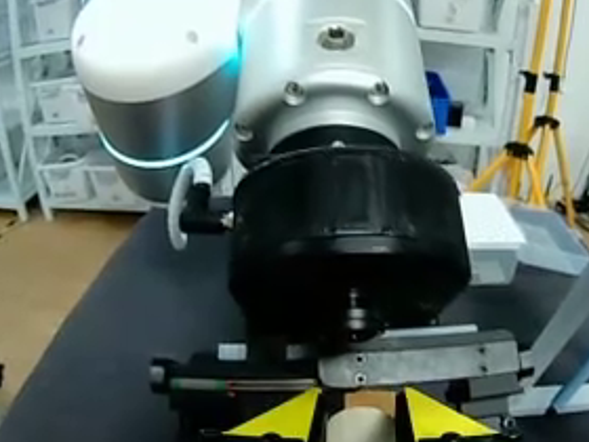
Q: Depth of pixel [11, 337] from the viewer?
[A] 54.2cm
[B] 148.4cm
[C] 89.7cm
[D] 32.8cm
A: [B]
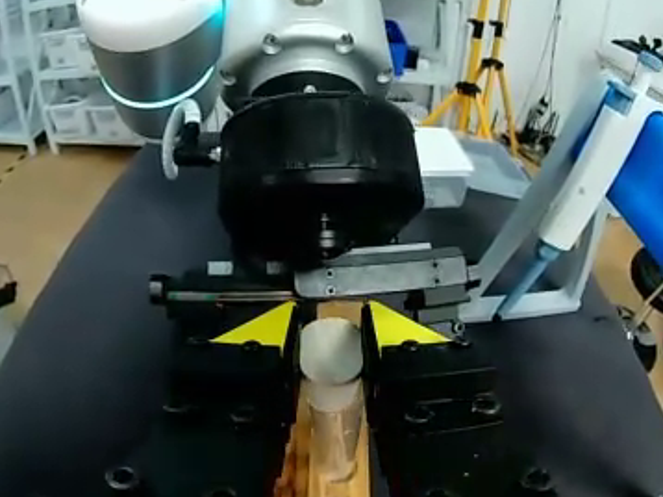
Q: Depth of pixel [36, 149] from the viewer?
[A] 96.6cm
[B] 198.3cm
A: [B]
